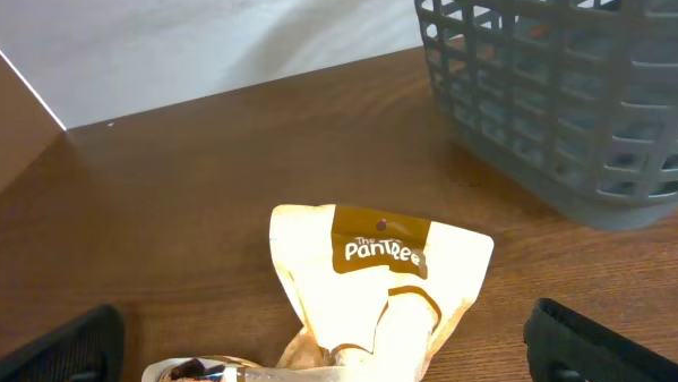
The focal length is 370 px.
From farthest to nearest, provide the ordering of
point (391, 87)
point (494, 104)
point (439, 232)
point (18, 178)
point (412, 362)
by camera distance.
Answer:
point (18, 178) > point (391, 87) > point (494, 104) > point (439, 232) > point (412, 362)

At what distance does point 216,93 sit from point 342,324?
20.54 inches

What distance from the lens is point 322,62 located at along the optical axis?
1.947 feet

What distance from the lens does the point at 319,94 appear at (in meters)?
0.533

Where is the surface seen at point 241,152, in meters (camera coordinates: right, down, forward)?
(-0.122, -0.048, 0.464)

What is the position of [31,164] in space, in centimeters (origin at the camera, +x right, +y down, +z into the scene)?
(-49.9, -4.2, 59.4)

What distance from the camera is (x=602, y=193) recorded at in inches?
9.09

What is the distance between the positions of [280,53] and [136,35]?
221mm

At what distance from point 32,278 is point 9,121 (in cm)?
34.6

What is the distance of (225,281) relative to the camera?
31.2cm

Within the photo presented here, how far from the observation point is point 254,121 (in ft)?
1.697

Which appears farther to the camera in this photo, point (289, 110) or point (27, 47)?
point (27, 47)

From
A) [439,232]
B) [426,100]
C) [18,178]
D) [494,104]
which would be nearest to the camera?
[439,232]

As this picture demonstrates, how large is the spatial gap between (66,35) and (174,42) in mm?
166

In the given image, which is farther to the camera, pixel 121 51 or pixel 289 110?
pixel 121 51

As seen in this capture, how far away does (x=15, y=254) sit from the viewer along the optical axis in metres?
0.417

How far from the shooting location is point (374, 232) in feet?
0.834

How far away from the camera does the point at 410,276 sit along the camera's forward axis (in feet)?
0.746

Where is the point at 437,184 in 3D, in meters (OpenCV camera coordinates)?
(0.091, -0.006, 0.340)

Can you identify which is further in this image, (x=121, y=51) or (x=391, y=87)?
(x=121, y=51)

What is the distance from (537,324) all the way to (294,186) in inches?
12.40

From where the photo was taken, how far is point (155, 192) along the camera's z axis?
1.457 ft

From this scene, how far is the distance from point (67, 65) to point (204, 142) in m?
0.302
